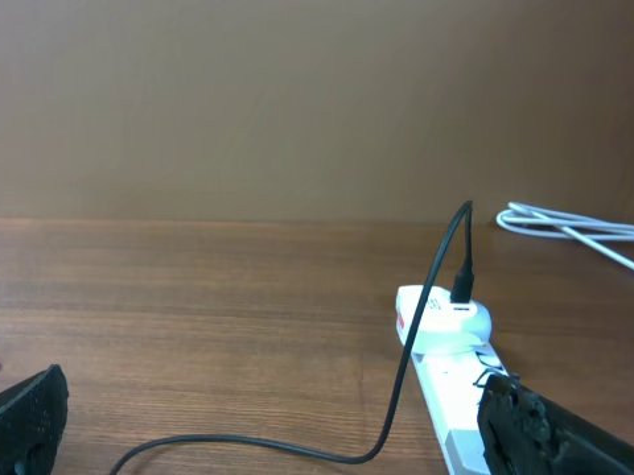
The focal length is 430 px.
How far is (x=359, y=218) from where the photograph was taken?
651mm

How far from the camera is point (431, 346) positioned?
345 mm

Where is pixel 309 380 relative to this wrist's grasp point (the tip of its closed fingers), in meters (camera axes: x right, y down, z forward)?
(0.003, 0.083, 0.257)

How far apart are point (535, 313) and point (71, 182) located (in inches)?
24.33

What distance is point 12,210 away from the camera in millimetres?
608

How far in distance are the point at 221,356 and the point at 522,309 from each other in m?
0.31

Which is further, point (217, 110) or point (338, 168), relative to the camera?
point (338, 168)

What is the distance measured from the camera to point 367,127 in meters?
0.59

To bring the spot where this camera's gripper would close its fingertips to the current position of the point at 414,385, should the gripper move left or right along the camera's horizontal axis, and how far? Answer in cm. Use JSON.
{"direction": "right", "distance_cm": 8.7}

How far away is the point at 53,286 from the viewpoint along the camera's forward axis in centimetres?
45.0

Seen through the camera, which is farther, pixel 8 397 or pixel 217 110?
pixel 217 110

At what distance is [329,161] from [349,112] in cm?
7.1

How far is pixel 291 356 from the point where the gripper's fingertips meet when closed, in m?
0.29

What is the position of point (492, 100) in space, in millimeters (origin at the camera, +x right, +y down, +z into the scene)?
(229, -180, 588)

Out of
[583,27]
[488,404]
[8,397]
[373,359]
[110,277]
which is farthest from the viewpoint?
[583,27]

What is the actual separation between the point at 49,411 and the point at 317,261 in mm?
454

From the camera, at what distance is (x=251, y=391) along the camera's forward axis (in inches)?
13.25

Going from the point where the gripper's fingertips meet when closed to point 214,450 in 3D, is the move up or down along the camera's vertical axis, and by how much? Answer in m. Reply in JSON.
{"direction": "down", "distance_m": 0.111}

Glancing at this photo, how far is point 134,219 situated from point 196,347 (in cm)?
32.1

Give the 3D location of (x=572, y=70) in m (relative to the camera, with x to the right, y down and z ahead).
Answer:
(0.325, -0.214, 0.579)

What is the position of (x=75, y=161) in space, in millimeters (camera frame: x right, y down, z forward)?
(-346, -109, 583)

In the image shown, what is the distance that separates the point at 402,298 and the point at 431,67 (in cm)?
31.7

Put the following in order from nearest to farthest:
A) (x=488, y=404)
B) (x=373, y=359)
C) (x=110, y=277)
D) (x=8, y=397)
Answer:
(x=8, y=397) → (x=488, y=404) → (x=373, y=359) → (x=110, y=277)

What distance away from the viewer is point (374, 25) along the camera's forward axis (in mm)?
536

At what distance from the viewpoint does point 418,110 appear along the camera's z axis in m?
0.59

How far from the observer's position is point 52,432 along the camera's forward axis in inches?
3.29

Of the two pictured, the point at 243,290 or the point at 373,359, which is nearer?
the point at 373,359
